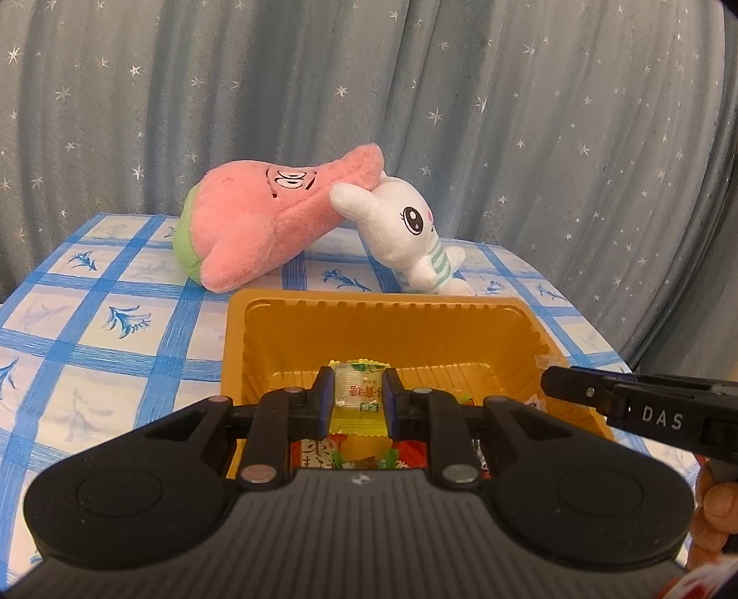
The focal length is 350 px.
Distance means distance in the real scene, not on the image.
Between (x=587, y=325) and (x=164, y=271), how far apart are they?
0.595m

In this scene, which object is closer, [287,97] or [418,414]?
[418,414]

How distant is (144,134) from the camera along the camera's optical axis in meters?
0.432

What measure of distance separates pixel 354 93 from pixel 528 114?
36.6 cm

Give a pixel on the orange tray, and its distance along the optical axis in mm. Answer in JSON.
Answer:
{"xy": [369, 322], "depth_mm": 271}

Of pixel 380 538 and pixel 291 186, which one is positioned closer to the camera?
pixel 380 538

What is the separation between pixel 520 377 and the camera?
286 millimetres

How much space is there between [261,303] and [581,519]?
0.232 metres

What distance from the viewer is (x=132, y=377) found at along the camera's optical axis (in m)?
0.231

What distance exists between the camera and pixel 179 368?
0.833ft

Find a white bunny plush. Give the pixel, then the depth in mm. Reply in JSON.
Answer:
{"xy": [406, 235], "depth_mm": 324}

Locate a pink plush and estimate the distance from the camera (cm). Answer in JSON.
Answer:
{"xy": [258, 230], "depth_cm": 30.3}

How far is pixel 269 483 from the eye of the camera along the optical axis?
0.185 ft

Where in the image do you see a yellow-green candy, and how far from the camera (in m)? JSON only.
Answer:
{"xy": [358, 396], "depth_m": 0.138}

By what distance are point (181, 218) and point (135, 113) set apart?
0.279 m

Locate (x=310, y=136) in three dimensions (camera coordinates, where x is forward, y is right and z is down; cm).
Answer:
(49.0, -7.6, -23.9)

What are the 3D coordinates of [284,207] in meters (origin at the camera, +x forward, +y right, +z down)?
(0.330, -0.075, -0.084)

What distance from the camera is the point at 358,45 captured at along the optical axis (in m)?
0.394

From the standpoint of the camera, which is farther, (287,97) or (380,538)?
(287,97)

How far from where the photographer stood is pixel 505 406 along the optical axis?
88 mm

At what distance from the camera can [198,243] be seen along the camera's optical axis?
0.982 ft
